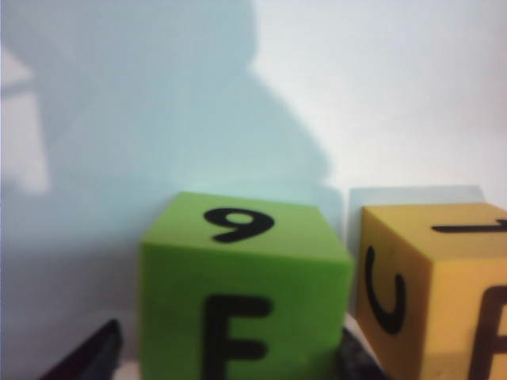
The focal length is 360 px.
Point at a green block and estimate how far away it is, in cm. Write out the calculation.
Pixel: (245, 277)
Edges: (141, 286), (348, 286)
Span in pixels = 348 - 141 = 207 px
Real span: about 5.0 cm
Depth = focal length * real span / span in pixels = 360 * 5.0 / 207 = 8.7 cm
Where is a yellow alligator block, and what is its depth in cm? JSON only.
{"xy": [432, 316], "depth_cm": 9.4}
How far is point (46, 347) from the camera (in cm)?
14.2
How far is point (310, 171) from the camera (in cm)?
13.3
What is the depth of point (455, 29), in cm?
12.5
